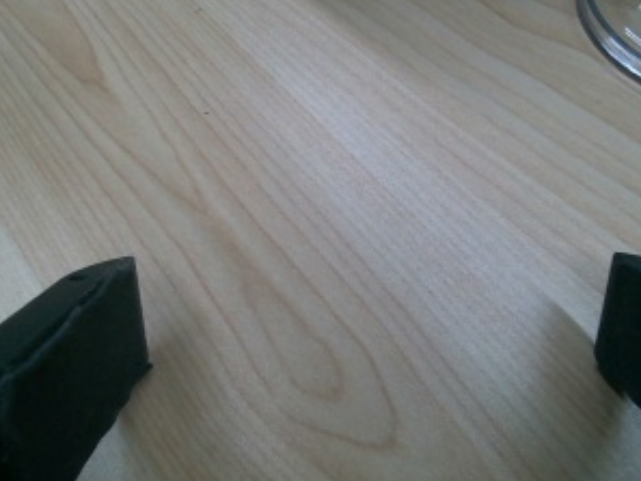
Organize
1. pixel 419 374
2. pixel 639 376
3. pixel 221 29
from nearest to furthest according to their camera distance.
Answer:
pixel 639 376 → pixel 419 374 → pixel 221 29

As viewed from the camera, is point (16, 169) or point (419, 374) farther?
point (16, 169)

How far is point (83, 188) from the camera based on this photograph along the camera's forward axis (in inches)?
4.52

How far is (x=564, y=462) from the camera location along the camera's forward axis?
8.6cm

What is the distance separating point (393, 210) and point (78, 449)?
7.7 centimetres

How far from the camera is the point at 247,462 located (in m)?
0.087

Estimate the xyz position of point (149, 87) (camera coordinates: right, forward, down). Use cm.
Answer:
(-4.7, 13.0, -4.2)

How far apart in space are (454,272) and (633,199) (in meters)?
0.049

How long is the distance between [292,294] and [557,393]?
0.186 feet

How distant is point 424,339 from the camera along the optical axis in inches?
3.81

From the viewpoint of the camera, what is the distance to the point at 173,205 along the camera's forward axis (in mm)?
112

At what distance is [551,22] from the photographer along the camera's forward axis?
139mm

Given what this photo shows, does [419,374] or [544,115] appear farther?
[544,115]

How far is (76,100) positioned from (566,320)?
0.134 m

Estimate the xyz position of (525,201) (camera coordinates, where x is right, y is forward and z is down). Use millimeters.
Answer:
(49, 111, -9)

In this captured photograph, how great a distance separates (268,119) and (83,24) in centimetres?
7.0

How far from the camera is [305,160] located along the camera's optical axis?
0.118 metres

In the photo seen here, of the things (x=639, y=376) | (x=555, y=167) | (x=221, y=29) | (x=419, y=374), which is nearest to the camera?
(x=639, y=376)

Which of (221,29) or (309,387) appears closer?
(309,387)

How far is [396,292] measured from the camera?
4.00 inches

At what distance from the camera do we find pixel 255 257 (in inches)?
4.17

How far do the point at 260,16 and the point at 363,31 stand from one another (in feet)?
0.105

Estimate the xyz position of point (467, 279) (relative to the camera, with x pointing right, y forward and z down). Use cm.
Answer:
(3.2, 10.3, 0.8)
